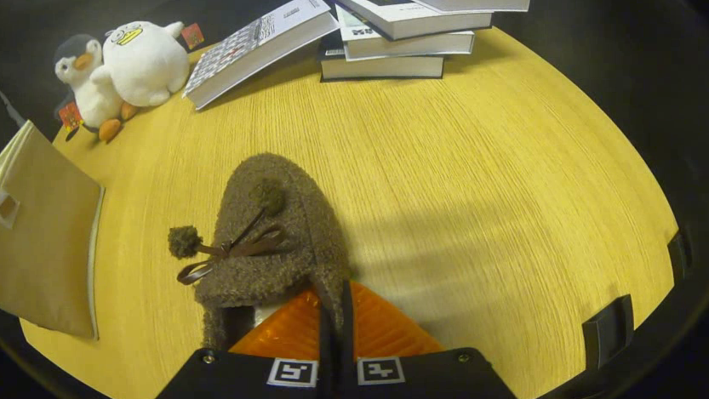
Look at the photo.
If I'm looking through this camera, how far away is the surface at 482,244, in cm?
21.7 cm

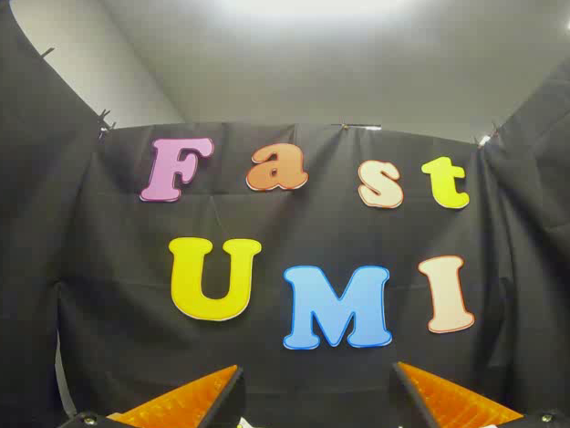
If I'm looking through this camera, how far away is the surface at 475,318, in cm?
80.3 cm

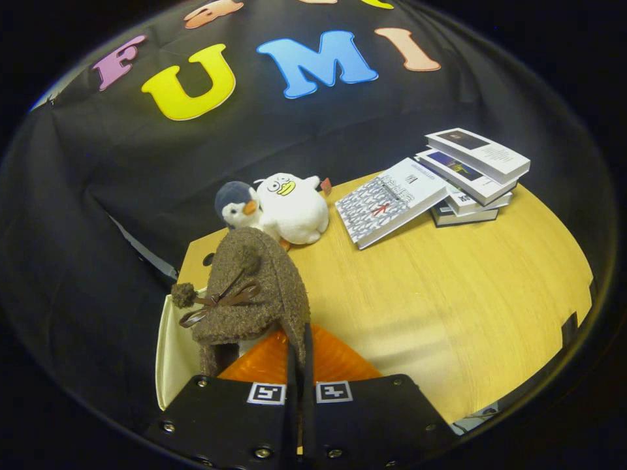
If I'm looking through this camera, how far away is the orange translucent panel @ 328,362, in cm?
9.4 cm

